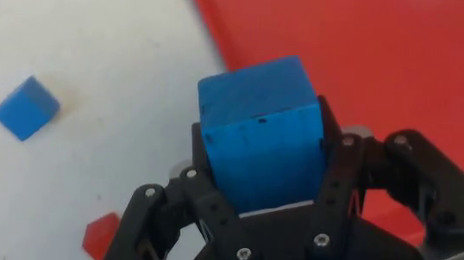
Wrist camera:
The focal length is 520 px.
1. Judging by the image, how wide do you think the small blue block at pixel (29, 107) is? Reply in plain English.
Somewhere near 3.9 centimetres.
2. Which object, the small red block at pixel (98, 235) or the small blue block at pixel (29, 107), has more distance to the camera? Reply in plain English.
The small red block lies farther out.
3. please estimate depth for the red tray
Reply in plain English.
Depth: 36.5 centimetres.
